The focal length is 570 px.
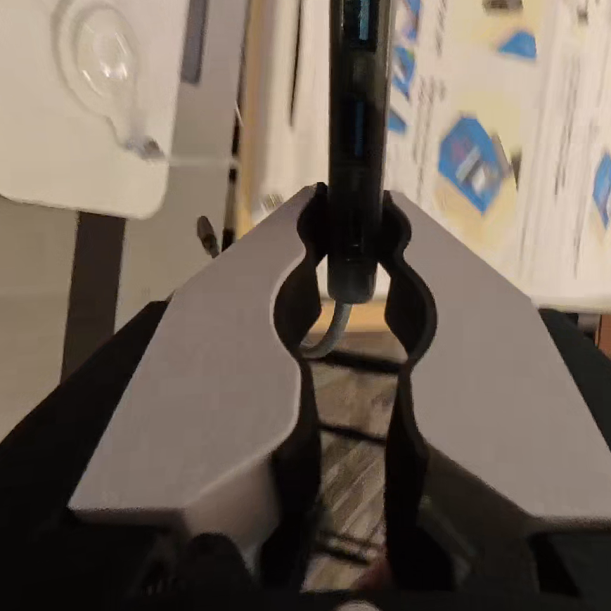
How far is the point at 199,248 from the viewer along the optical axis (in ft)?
1.81

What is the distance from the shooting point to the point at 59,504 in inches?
2.74

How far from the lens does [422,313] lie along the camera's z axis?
0.309 ft

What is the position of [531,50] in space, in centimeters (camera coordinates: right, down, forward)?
(15.6, -17.6, 35.8)

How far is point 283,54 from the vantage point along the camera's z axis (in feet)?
0.94

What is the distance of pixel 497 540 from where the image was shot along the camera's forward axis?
6.6 cm

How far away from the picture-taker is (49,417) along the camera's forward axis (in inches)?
3.13

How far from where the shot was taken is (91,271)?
439mm

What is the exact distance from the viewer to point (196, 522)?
0.221ft

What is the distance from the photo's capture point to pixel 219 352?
3.43 inches
